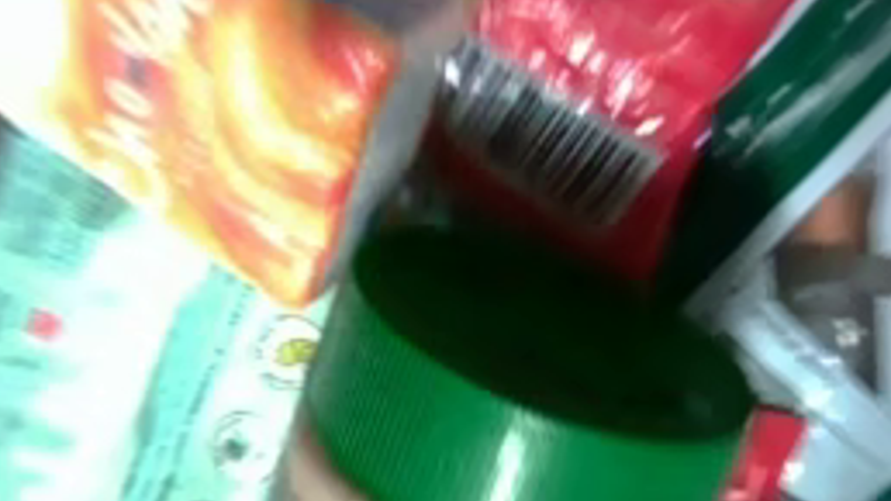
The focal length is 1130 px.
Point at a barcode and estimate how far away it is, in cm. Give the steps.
Location: (564, 157)
Edges: (515, 180), (563, 100)
Span in the image = √((563 − 515)² + (180 − 100)²) = 93 px
Real span ≈ 1.5 cm
Depth = focal length × real span / span in the image = 1130 × 1.5 / 93 = 18.2 cm
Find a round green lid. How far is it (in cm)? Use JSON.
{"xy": [526, 402], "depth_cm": 14.3}
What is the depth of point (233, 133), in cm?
15.4
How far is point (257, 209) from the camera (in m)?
0.160
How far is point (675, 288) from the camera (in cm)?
20.4
